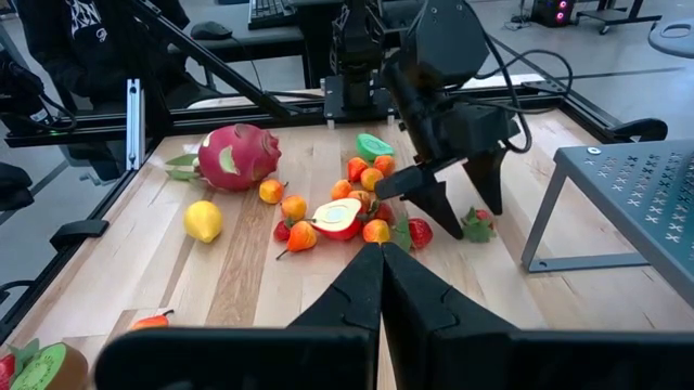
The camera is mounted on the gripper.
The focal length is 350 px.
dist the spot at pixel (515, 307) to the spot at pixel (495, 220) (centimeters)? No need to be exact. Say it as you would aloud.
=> twelve centimetres
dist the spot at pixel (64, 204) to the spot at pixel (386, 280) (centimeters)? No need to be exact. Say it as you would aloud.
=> two hundred forty-seven centimetres
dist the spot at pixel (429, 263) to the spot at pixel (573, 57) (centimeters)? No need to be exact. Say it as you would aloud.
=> three hundred ninety-four centimetres
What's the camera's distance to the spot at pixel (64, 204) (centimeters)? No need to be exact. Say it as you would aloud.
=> one hundred ninety-seven centimetres
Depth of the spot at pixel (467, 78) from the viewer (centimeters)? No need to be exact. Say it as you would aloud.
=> thirty-one centimetres
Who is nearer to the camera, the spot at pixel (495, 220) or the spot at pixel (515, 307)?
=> the spot at pixel (515, 307)
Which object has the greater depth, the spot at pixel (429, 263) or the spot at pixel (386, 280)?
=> the spot at pixel (429, 263)
